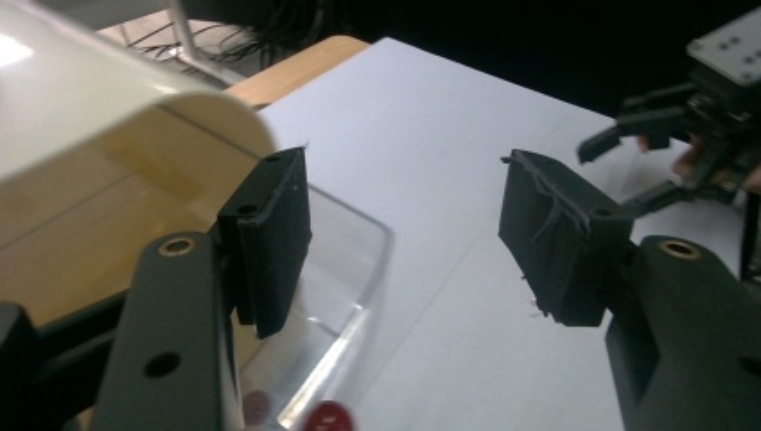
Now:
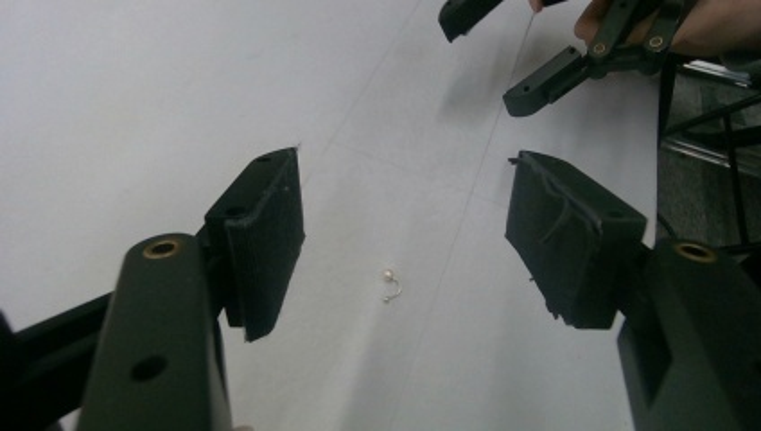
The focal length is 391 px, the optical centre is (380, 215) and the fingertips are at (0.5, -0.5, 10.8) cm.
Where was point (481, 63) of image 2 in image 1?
[598, 179]
